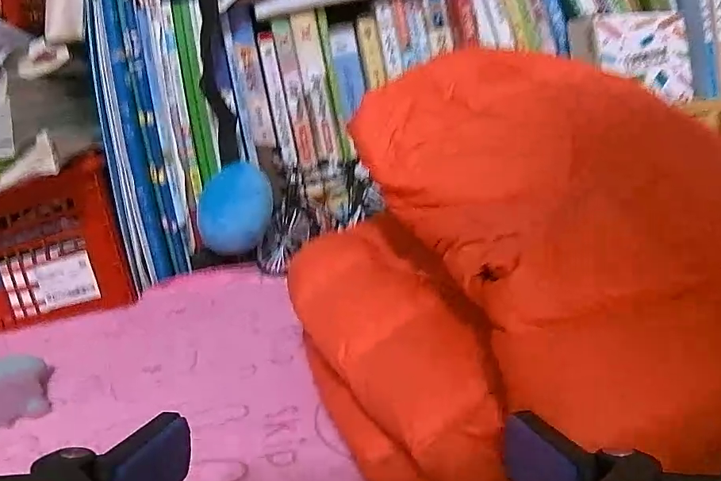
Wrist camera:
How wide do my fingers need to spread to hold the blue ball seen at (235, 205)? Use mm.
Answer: Around 63 mm.
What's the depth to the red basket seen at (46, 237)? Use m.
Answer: Around 0.482 m.
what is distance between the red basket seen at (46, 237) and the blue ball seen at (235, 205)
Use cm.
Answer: Around 18.0 cm.
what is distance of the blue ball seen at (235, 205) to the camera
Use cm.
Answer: Around 48.1 cm.
